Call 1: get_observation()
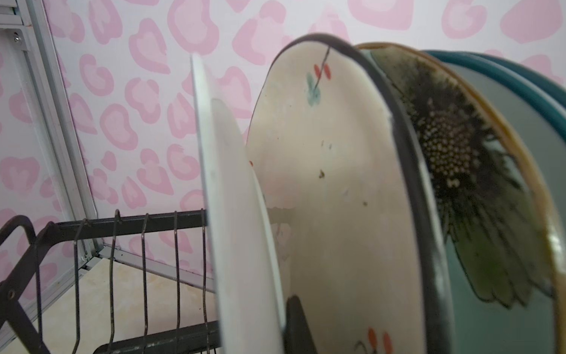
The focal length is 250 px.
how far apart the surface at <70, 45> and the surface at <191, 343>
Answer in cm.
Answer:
42.9cm
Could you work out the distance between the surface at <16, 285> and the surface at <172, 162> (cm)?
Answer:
25.9cm
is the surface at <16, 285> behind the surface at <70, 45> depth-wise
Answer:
nope
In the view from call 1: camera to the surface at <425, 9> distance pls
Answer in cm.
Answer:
26.2cm
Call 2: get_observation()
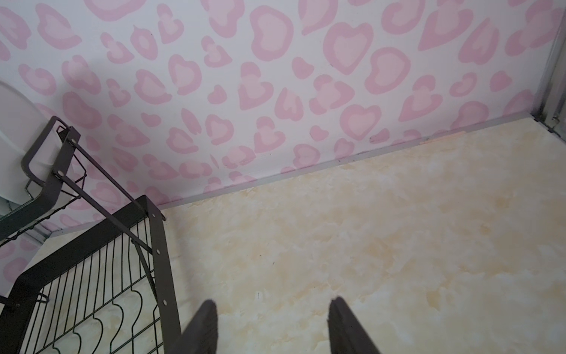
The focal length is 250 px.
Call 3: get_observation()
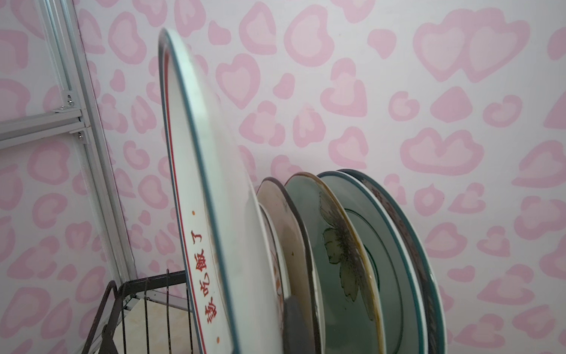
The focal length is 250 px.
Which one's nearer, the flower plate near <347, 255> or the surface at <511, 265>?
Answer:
the flower plate near <347, 255>
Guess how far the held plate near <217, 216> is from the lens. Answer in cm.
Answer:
6.6cm
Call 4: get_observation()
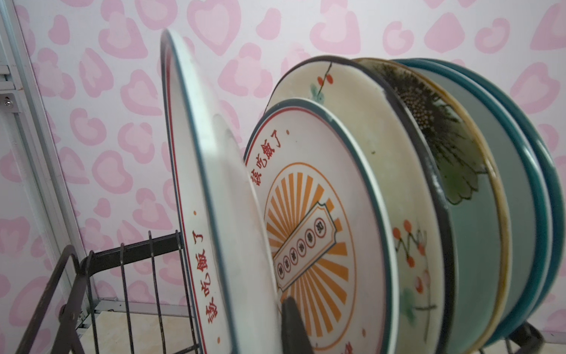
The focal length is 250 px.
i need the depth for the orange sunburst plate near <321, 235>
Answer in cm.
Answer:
14.6cm
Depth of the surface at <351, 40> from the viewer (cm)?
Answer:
33.9cm
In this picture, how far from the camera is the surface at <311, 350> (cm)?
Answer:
7.1cm
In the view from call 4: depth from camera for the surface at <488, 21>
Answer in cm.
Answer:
32.8cm
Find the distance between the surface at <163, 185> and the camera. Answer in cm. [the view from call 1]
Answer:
42.1cm
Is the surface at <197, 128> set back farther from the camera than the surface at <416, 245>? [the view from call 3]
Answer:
nope
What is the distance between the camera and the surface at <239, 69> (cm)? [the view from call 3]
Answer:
38.4cm
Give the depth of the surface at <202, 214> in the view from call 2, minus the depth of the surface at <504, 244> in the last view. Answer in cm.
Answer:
41.1cm
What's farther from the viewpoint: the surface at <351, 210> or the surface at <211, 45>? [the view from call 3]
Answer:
the surface at <211, 45>
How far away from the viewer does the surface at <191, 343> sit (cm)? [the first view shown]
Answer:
32.6cm
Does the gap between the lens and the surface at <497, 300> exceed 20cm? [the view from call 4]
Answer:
nope
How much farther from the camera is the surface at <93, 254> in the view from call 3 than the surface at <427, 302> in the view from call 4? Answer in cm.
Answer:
42.3cm
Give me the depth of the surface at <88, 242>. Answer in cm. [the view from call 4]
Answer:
45.6cm
